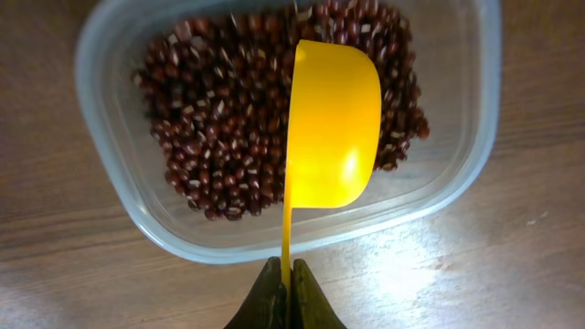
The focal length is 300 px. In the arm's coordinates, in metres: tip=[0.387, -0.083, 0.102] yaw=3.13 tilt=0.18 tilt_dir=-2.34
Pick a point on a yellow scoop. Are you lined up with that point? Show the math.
Yellow scoop: pixel (335, 99)
Spot straight below the gripper: (275, 198)
Gap right in the image ~ 0.018 m
Gap up in the image ~ 0.052 m
Image right, in the arm's axes = (cos(yaw), sin(yaw)) = (cos(3.13), sin(3.13)) = (-1.000, 0.012)
Image up, in the arm's axes = (-sin(yaw), cos(yaw)) = (-0.012, -1.000)
Move = gap right * image right + gap up * image up = 0.018 * (-1.000, 0.012) + 0.052 * (-0.012, -1.000) = (-0.019, -0.052) m
Goal = tip + move = (0.387, -0.083) + (-0.019, -0.052) = (0.368, -0.135) m
Distance to move = sqrt((-0.019)**2 + (-0.052)**2) = 0.055 m
Lined up (within 0.02 m)? 0.055 >= 0.02, so no
